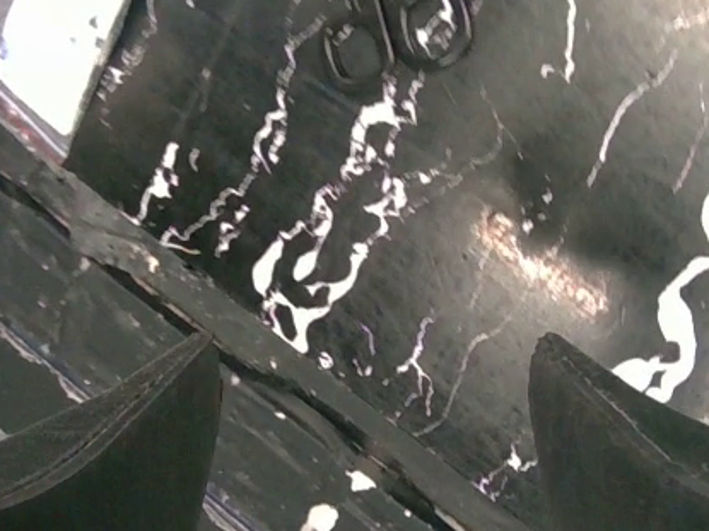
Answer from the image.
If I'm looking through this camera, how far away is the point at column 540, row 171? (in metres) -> 0.275 m.
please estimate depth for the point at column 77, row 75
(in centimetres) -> 34.6 cm.
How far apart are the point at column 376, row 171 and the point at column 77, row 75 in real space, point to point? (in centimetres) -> 15.3 cm.
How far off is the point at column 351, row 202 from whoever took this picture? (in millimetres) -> 306 mm.
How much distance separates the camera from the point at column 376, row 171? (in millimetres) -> 300 mm.
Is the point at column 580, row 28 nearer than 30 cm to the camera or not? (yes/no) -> Yes.
